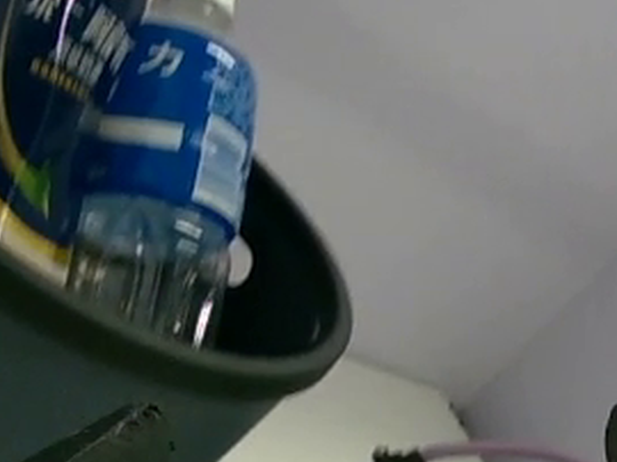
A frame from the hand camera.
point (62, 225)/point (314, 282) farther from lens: point (314, 282)
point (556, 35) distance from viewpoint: 0.785 m
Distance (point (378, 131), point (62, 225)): 0.508 m
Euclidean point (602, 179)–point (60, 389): 0.764 m
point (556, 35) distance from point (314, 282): 0.519 m
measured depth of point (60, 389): 0.253 m
